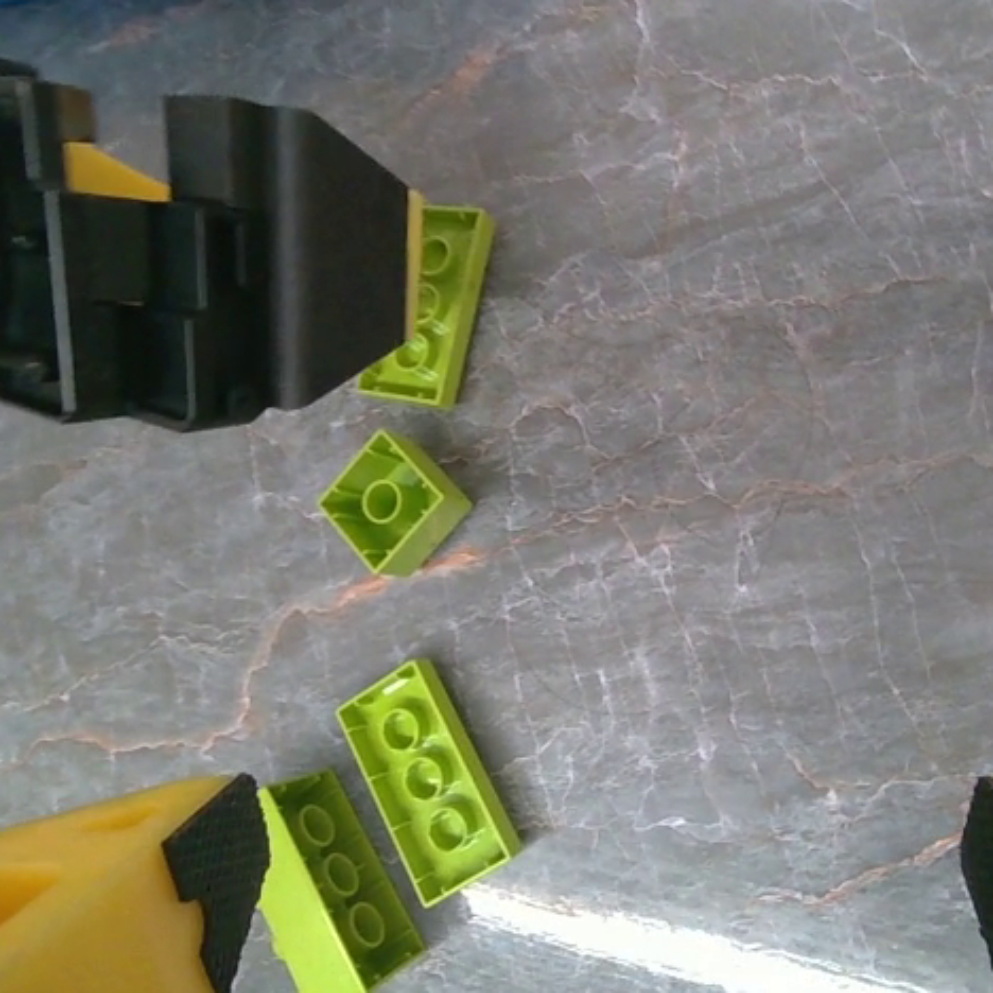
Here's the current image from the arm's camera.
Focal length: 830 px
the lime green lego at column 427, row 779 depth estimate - 9.8 inches.
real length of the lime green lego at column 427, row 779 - 2.5 inches.
